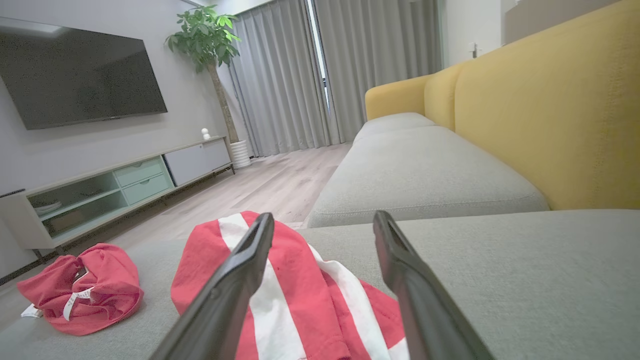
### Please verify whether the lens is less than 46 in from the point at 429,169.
yes

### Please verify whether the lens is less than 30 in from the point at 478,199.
yes

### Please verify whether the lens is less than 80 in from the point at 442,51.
no

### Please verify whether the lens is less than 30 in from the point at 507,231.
yes

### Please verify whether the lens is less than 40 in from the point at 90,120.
no

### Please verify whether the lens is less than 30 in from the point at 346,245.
yes

